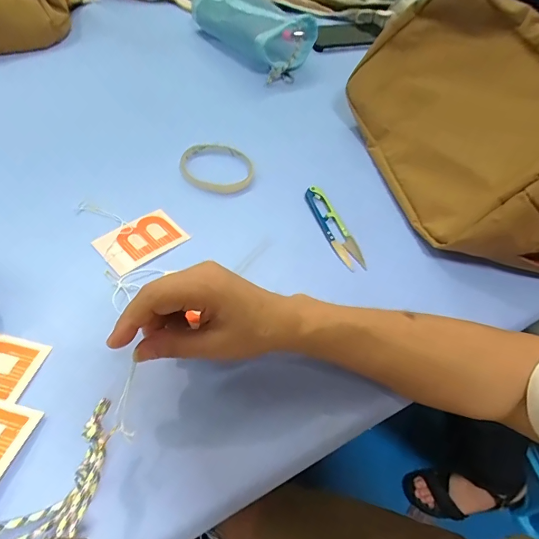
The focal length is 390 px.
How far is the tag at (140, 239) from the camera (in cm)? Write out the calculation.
Edge pixels: (105, 261), (175, 222)
Real size ≈ 8.0 cm
Size in the image = √((175 - 105)² + (261 - 222)²) = 80 px
Depth = focal length × real size / size in the image = 390 × 8.0 / 80 = 39.0 cm
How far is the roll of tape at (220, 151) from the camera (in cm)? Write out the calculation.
Edge pixels: (179, 160), (254, 177)
Real size ≈ 9.1 cm
Size in the image = √((254 - 179)² + (177 - 160)²) = 77 px
Depth = focal length × real size / size in the image = 390 × 9.1 / 77 = 46.1 cm
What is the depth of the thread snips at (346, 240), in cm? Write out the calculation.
Edge pixels: (310, 186), (365, 270)
Real size ≈ 11.2 cm
Size in the image = √((365 - 310)² + (270 - 186)²) = 100 px
Depth = focal length × real size / size in the image = 390 × 11.2 / 100 = 43.7 cm
